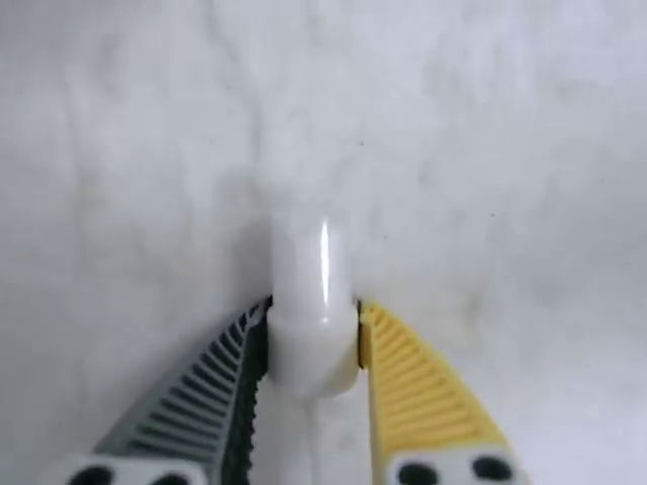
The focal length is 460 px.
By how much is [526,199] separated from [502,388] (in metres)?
0.065

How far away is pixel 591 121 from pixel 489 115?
35 millimetres

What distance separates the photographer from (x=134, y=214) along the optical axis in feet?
0.394

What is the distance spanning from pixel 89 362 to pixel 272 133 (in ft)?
0.262

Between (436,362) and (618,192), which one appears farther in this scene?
(618,192)

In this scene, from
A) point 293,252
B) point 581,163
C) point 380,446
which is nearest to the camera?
point 380,446

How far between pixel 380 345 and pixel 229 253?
4.9cm

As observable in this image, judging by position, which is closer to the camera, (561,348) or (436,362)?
(436,362)

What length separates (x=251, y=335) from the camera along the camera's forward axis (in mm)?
113

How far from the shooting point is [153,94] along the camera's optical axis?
11.5 cm

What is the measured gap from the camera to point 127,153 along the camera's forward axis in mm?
117

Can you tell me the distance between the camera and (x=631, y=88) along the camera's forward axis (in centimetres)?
14.2

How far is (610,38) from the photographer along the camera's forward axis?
0.451 ft

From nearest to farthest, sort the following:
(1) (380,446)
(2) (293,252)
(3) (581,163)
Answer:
(1) (380,446) < (2) (293,252) < (3) (581,163)

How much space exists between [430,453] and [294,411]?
0.232 ft

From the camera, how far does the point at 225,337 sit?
4.39 inches

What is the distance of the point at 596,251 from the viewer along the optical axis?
153 mm

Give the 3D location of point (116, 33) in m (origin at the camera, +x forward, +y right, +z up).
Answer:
(0.111, -0.050, 0.051)

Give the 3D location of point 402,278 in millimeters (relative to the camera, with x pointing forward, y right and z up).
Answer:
(140, 24, -11)

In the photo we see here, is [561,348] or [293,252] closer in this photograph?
[293,252]

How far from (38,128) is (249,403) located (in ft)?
0.272

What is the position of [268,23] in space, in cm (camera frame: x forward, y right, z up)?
(11.7, -1.5, 5.6)

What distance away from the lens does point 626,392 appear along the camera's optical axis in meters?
0.169
